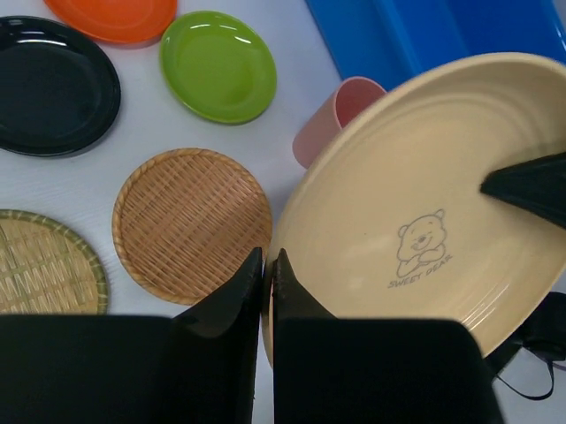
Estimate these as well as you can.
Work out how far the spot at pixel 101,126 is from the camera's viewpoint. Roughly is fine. About 14 in
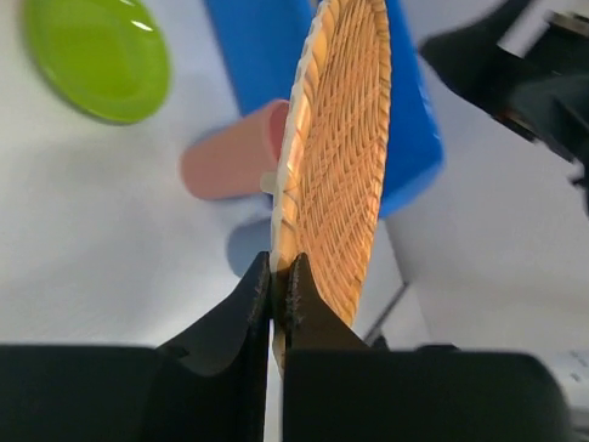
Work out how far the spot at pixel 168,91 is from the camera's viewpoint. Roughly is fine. About 19 in
